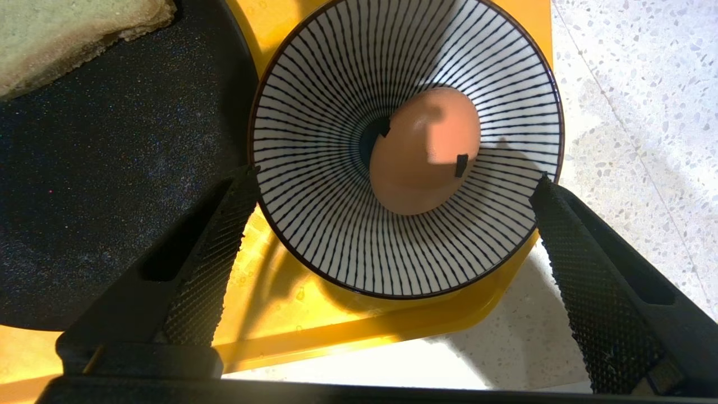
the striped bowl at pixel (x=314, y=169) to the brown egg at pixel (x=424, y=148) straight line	4.9 centimetres
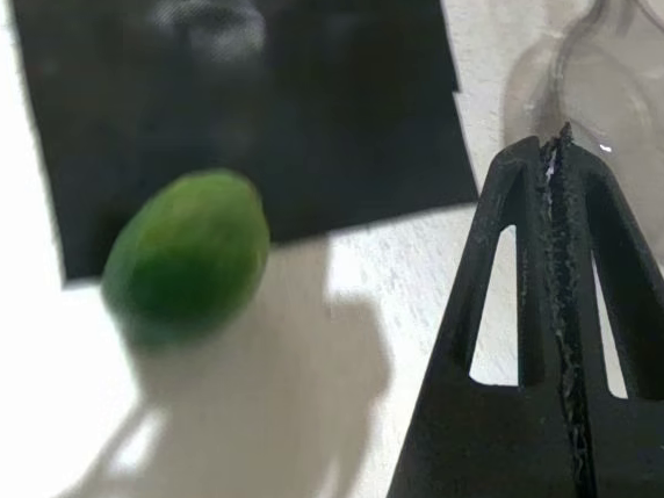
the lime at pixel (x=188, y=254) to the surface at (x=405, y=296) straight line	16.0 centimetres
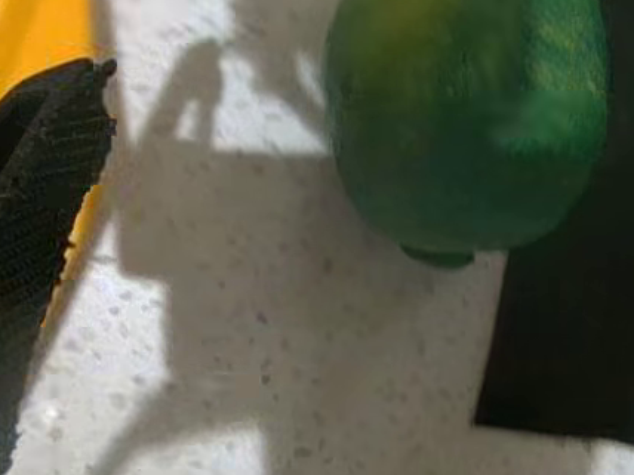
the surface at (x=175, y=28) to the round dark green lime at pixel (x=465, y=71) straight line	8.0 centimetres
